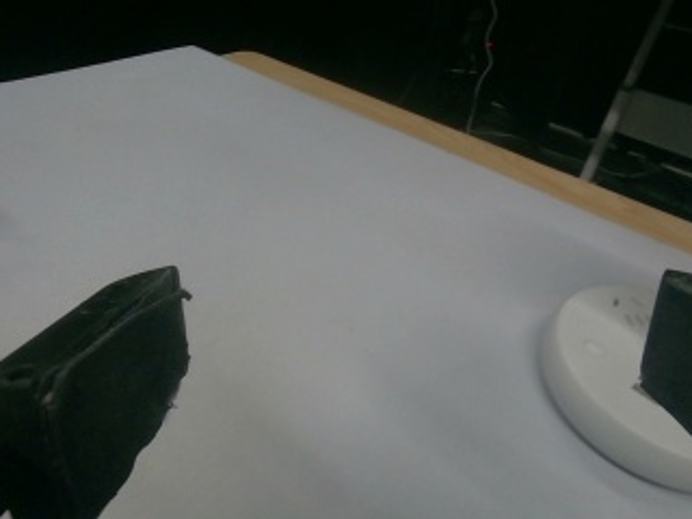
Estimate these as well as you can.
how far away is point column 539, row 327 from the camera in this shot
~28.8 centimetres

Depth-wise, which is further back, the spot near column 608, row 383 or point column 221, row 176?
point column 221, row 176

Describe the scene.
A gripper's two dark fingers reach over a table covered with a plain, pale sheet, with a wooden edge showing along the far side. A round white object lies on the right, partly hidden by one finger. The background is dark, with a cable and a metal pole visible.

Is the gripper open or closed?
The gripper is open.

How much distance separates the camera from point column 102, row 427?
~6.4 centimetres

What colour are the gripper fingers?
Black or very dark green

